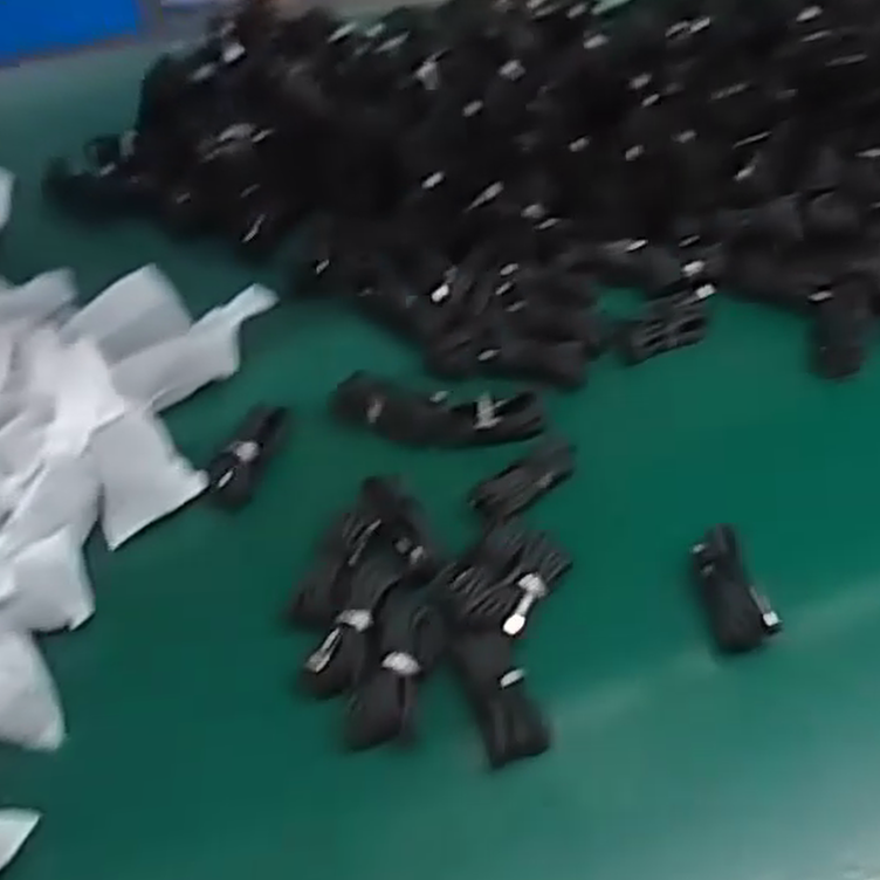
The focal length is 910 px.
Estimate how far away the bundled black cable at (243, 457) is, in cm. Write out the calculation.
Edges: (271, 404), (218, 507)
Real size ≈ 7.7 cm
Apparent size = √((271 − 218)² + (507 − 404)²) = 116 px
Depth = focal length × real size / apparent size = 910 × 7.7 / 116 = 60.4 cm
